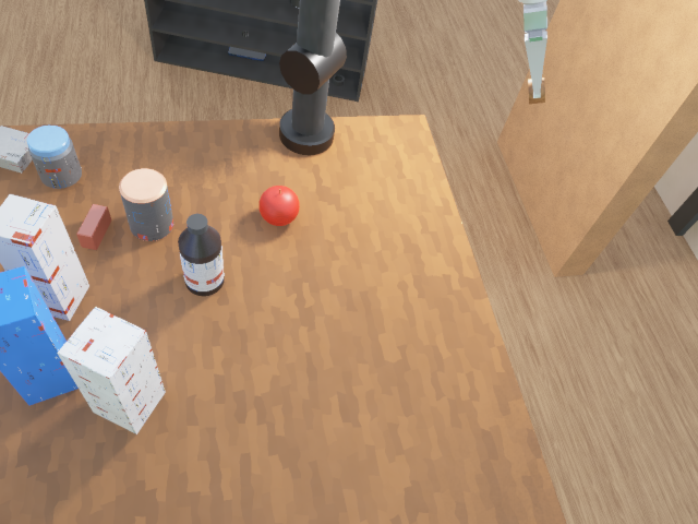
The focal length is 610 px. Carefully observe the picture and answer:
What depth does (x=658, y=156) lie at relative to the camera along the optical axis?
1.553 metres

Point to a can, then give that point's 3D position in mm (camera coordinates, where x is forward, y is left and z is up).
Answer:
[146,204], at (964, 322, 91)

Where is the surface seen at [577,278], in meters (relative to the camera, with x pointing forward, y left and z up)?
(2.015, -0.761, -0.056)

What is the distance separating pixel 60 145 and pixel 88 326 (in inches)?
16.94

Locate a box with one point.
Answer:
[13,150]

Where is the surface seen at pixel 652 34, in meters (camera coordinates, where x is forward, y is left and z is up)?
(1.477, -0.741, 0.555)

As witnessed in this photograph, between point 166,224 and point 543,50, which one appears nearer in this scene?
point 543,50

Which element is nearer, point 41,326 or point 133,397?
point 41,326

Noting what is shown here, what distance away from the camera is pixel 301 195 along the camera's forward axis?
114.7cm

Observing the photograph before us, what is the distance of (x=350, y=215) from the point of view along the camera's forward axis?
113.4 centimetres

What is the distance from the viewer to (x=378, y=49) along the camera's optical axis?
2585 mm

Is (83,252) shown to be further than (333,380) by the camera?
Yes

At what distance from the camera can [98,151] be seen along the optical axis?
3.764 feet

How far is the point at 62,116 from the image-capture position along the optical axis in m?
2.142

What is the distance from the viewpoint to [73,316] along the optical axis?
0.950 metres

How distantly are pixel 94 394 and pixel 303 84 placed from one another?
61.8cm

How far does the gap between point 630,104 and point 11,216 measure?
1453 mm

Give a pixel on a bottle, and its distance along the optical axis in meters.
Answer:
(201, 257), 0.909 meters

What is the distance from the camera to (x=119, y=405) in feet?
2.545

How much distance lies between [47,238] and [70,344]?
18.0 cm
